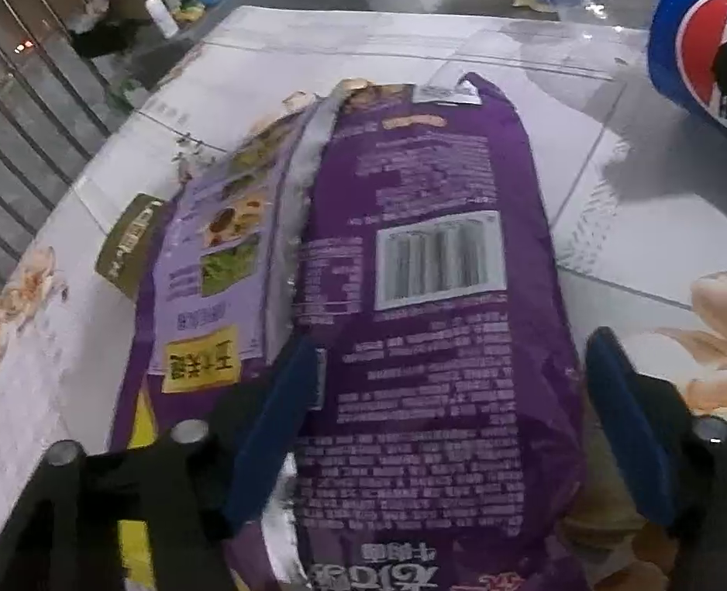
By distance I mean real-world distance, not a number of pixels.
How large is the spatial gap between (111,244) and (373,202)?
0.175 m

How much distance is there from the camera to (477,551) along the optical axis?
0.087 meters

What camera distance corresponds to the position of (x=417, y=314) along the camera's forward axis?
0.118 m

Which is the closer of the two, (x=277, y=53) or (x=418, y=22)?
(x=418, y=22)

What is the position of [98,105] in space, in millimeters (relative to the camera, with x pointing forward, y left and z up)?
(1906, 1324, 822)

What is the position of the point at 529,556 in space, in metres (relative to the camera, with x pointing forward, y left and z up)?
(0.085, -0.031, -0.056)

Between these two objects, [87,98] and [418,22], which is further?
[87,98]

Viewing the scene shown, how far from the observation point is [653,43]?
0.116 m

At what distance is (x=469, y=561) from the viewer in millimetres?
87

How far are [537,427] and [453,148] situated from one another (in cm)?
8.9

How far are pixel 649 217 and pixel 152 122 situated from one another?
0.388 meters

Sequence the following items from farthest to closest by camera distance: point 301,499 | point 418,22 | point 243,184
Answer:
point 418,22 > point 243,184 > point 301,499

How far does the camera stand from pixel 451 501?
0.307ft

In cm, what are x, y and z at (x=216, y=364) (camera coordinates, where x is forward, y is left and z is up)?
(13.5, 4.4, -2.1)

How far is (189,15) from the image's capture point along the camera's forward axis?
870 mm

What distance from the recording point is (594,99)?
0.171m

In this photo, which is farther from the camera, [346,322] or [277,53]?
[277,53]

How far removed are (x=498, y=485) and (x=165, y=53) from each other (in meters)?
1.094

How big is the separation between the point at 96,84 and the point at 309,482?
2.391 m

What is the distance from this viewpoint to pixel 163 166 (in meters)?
0.323

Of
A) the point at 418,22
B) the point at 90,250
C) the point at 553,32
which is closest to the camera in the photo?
the point at 553,32

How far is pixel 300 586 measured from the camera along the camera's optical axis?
0.097 meters

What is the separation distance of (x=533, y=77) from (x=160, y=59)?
3.343ft
